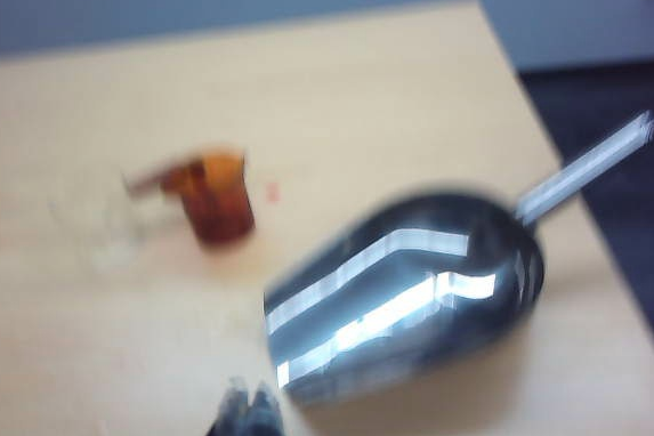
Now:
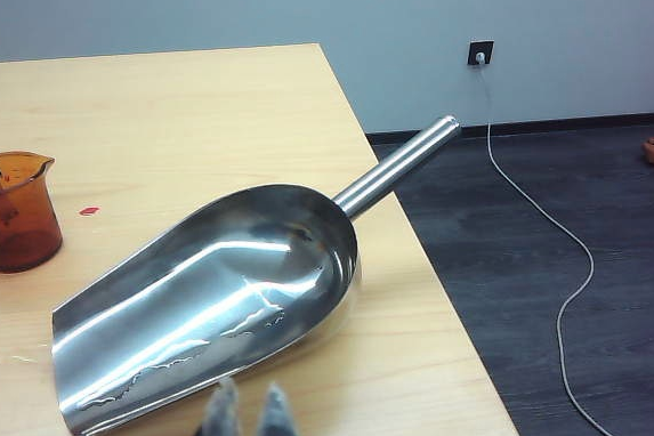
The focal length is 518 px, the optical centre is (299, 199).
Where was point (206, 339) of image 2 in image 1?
[390, 332]
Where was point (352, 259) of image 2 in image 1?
[537, 268]
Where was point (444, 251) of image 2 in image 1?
[600, 203]
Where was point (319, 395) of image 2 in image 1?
[500, 391]
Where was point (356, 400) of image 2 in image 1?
[537, 399]
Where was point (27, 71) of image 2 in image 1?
[198, 43]
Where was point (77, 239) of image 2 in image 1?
[263, 218]
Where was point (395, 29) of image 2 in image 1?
out of view
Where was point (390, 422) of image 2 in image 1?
[572, 425]
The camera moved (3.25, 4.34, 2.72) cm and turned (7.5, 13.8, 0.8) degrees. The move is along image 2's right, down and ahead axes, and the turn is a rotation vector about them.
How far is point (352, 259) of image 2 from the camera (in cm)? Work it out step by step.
In image 1: (537, 268)
Lens distortion: small
Without the rotation = (537, 268) rotated by (-7.5, -13.8, -0.8) degrees = (404, 329)
Shift in y = 329 - 259 = 70 px
Pixels from centre = 329 - 199 = 130 px
Depth = (focal length * move down - pixels from centre * move ahead) / shift = (518 * 4.34 - 130 * 2.72) / 70 = (2248.12 - 353.6) / 70 = 1894.52 / 70 = 27.1 cm
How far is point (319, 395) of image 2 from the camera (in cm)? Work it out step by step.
In image 1: (500, 391)
Lens distortion: small
Without the rotation = (500, 391) rotated by (-7.5, -13.8, -0.8) degrees = (376, 455)
Shift in y = 455 - 395 = 60 px
Pixels from centre = 455 - 199 = 256 px
Depth = (focal length * move down - pixels from centre * move ahead) / shift = (518 * 4.34 - 256 * 2.72) / 60 = (2248.12 - 696.32) / 60 = 1551.8 / 60 = 25.9 cm
